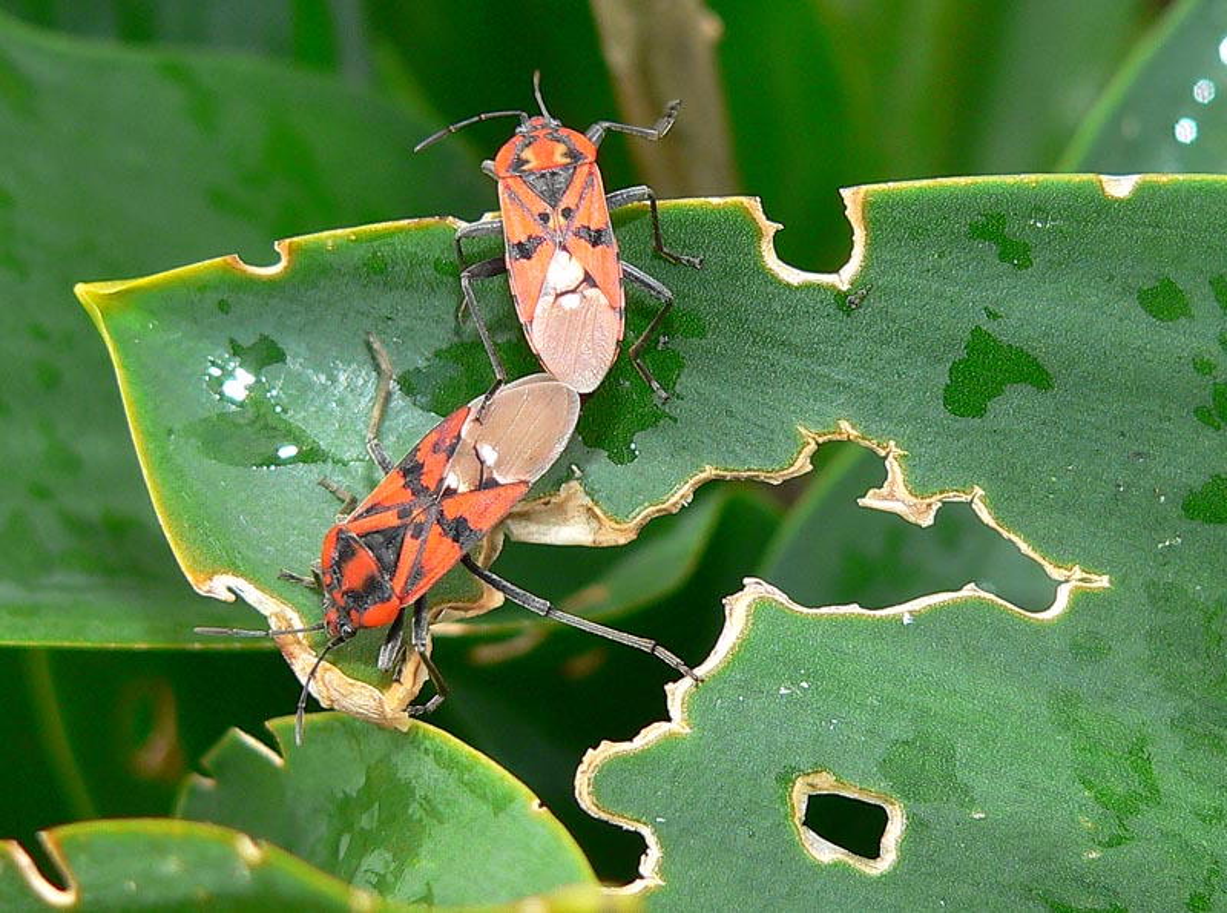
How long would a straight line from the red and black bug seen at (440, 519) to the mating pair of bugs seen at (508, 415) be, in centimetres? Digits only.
0.5
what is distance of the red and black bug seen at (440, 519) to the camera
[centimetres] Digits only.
7.2
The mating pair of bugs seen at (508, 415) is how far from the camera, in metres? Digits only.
0.071
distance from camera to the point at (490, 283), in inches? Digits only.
2.8
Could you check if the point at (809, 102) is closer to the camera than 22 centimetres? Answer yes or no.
Yes.
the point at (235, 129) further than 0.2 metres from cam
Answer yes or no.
No.
